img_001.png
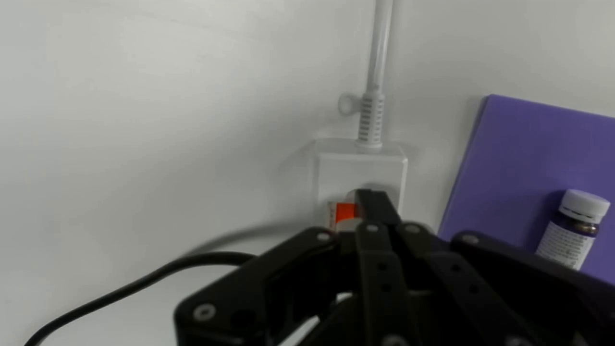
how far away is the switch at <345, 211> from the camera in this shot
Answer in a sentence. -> The switch at <345, 211> sits about 191mm away.
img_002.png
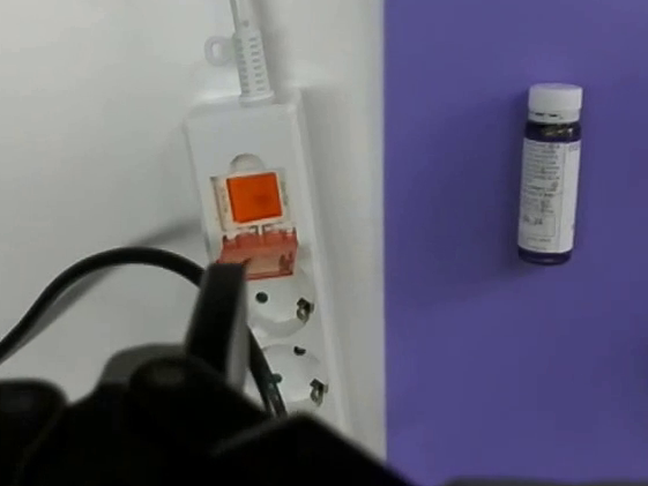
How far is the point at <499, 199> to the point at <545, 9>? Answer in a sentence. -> They're about 88mm apart.
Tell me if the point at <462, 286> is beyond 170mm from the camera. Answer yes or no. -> yes
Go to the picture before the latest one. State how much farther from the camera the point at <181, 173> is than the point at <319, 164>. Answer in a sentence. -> It's 43mm deeper.
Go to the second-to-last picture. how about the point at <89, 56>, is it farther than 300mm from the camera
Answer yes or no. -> no
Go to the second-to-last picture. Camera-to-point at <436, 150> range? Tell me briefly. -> Maybe 223mm.
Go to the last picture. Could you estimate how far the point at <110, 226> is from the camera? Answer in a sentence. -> The point at <110, 226> sits about 411mm away.
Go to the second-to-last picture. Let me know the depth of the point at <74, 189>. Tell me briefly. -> Somewhere near 234mm.
